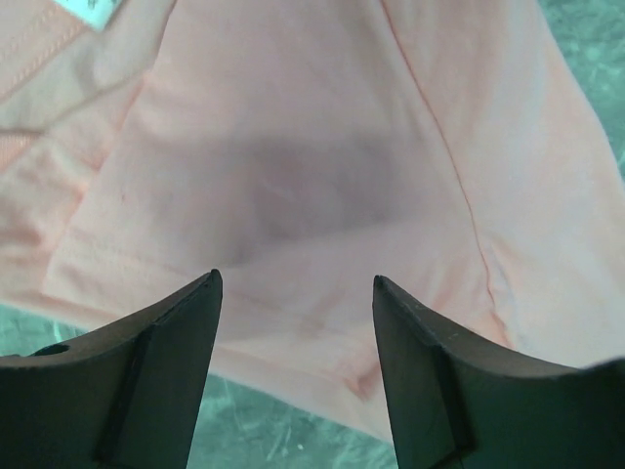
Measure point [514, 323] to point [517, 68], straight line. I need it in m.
0.165
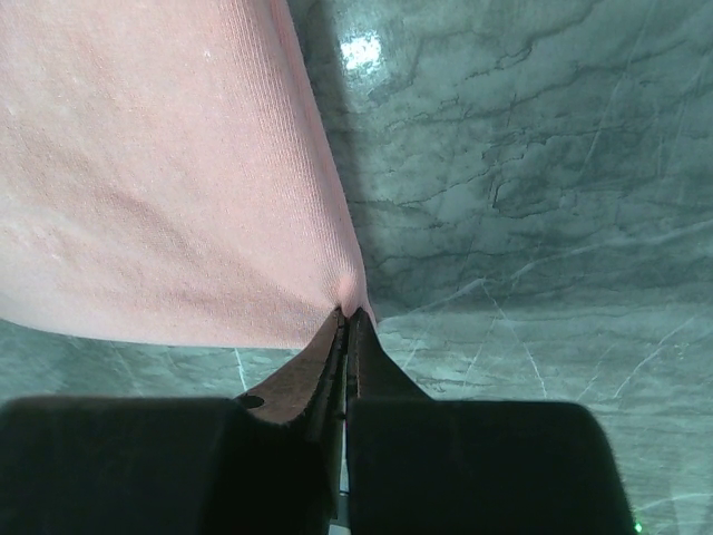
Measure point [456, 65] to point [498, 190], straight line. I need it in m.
0.031
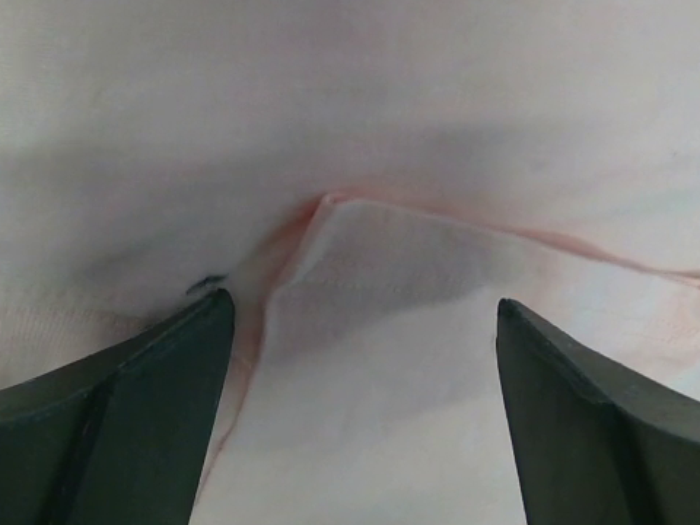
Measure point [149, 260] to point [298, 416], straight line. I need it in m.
0.072
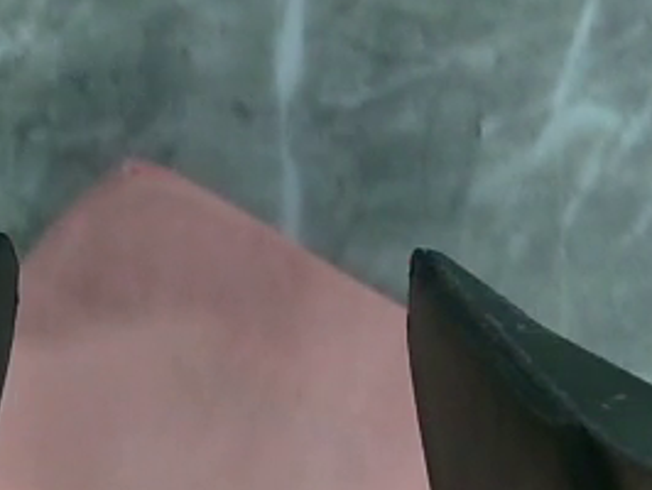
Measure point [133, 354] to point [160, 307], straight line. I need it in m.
0.011
